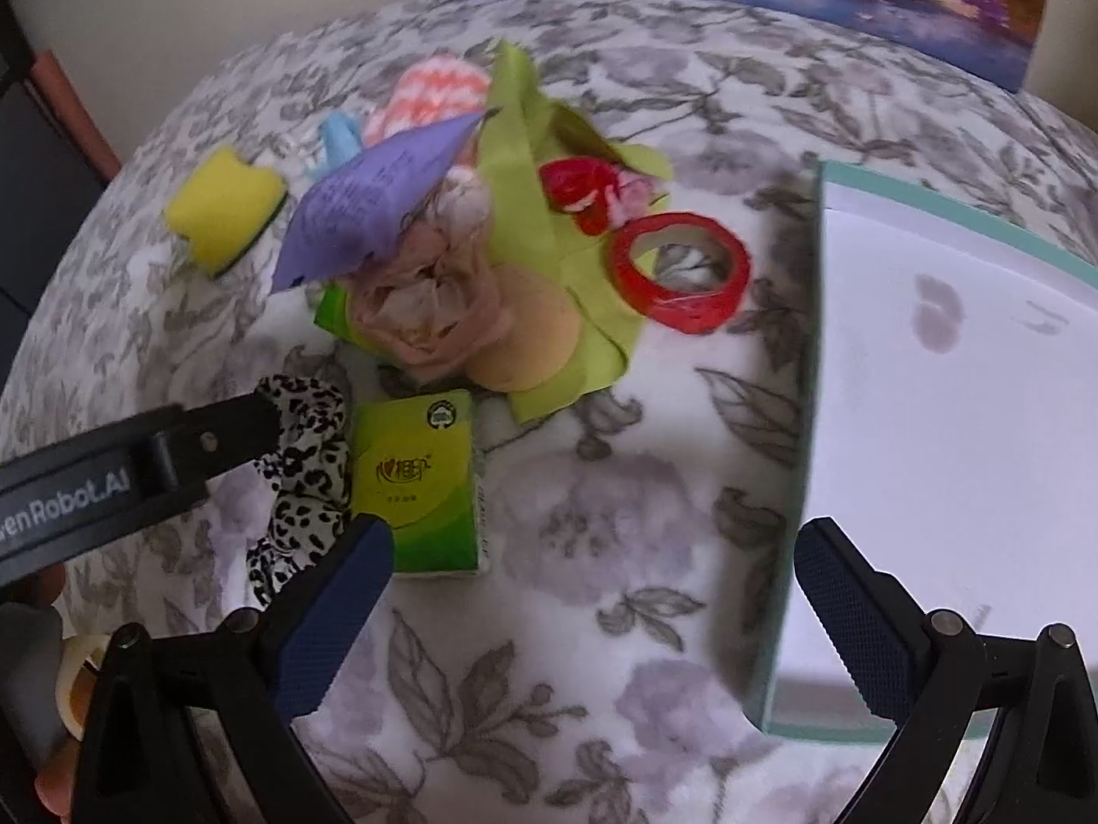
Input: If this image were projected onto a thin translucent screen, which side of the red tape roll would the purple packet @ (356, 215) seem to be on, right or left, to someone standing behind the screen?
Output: Right.
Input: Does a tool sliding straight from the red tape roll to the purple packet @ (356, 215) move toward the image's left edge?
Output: Yes.
